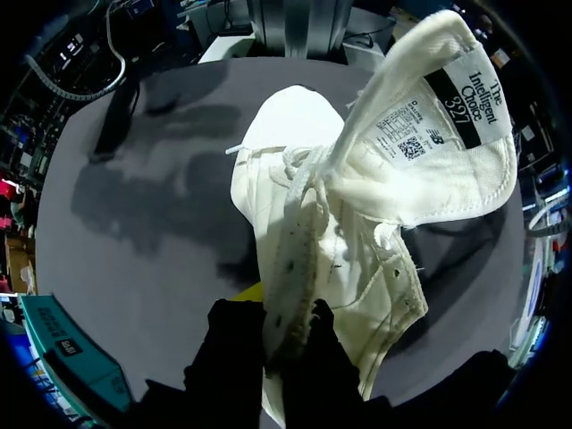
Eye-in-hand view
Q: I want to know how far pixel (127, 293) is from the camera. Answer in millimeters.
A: Approximately 191 millimeters
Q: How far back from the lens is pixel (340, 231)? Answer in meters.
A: Approximately 0.167 meters
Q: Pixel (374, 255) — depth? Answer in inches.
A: Approximately 6.4 inches
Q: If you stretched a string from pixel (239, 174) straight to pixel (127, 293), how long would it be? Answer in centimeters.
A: Approximately 24.0 centimeters
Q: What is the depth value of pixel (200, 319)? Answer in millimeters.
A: Approximately 186 millimeters
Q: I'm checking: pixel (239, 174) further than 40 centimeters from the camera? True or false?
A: False
